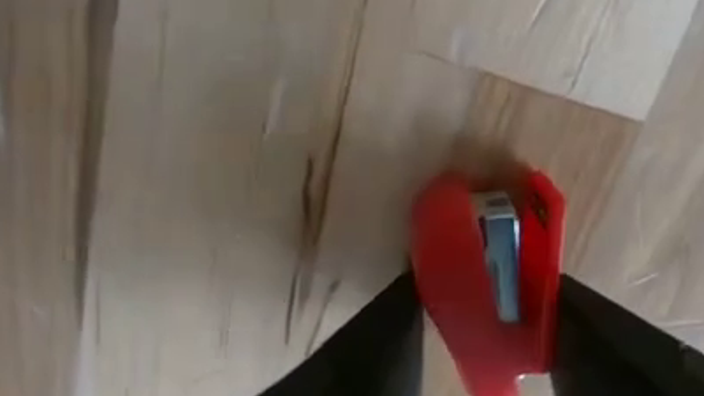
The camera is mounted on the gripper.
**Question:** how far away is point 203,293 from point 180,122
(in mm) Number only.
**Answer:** 32

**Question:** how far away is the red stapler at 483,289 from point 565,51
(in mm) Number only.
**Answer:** 42

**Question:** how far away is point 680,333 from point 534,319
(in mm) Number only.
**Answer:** 45

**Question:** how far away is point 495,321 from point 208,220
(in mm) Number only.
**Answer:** 52

